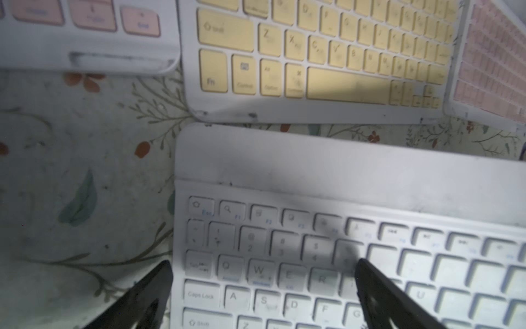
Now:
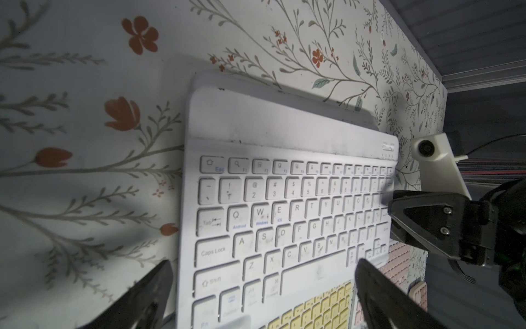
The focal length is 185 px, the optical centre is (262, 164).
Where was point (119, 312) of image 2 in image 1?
on the gripper
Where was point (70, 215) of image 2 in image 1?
out of view
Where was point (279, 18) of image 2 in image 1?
out of view
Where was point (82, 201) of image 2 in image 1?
out of view
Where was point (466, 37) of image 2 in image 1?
out of view
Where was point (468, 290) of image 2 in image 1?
out of view
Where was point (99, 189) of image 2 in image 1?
out of view
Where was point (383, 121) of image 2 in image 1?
out of view
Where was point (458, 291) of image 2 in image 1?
out of view
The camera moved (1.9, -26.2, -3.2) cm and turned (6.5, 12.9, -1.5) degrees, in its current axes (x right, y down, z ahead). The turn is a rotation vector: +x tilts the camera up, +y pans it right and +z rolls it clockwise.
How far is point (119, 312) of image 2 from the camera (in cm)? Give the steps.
In image 1: it moves with the camera, so can't triangulate
Depth by eye ≈ 6.3 cm
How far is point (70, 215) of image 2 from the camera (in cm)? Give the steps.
In image 1: out of view, so can't triangulate
Depth by eye ≈ 8.6 cm
